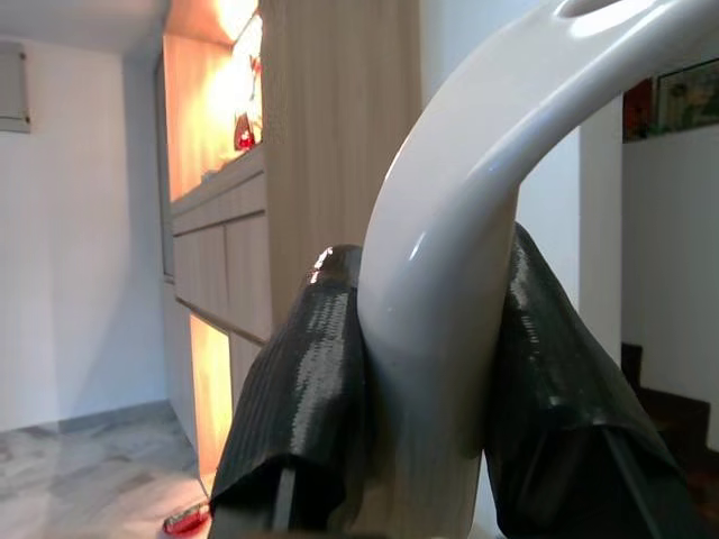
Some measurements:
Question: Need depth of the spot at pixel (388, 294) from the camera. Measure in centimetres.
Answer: 6.1 cm

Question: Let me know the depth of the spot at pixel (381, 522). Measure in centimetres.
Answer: 7.2 cm

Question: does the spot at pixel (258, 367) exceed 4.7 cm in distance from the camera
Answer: Yes

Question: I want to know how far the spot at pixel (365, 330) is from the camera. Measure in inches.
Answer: 2.6 in

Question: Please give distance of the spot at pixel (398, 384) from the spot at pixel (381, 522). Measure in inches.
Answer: 1.0 in

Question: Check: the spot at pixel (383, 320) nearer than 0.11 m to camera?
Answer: Yes

